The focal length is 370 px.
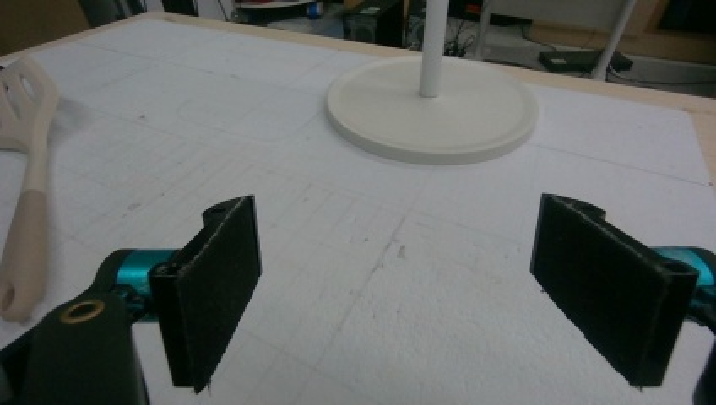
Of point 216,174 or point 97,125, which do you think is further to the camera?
point 97,125

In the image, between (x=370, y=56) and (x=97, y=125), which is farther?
(x=370, y=56)

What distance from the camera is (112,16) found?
184.1 cm

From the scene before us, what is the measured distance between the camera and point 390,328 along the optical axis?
193 mm

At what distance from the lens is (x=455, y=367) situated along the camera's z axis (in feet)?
0.584

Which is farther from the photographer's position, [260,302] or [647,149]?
[647,149]

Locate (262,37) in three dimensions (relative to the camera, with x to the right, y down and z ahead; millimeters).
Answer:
(-142, -248, 546)

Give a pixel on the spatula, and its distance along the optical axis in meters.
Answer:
(27,178), 0.293 meters

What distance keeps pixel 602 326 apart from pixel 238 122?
0.341 metres

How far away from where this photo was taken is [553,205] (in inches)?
3.69

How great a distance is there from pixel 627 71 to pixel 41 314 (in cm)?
244.8

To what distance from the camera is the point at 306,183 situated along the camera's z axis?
0.285 m

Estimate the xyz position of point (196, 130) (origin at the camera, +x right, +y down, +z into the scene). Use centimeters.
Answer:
(-15.2, -6.9, 34.7)

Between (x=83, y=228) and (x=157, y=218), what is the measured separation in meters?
0.050

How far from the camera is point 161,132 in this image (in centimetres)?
34.6

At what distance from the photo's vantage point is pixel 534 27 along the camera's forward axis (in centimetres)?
227.6

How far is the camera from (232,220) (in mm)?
87

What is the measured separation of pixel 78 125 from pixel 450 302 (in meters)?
0.386
